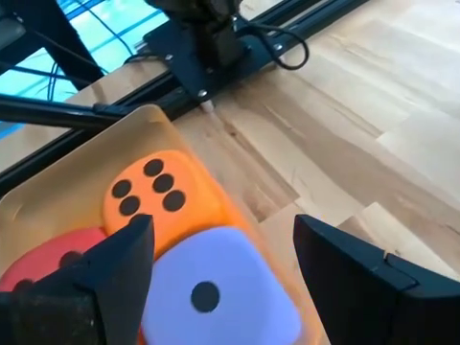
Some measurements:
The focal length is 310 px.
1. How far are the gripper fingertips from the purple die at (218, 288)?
7.7 centimeters
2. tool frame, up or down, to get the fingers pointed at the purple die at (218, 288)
down
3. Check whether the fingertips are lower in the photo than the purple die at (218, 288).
no
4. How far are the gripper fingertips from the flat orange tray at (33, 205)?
27.9 centimeters
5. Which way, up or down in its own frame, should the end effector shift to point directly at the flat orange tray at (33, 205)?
down
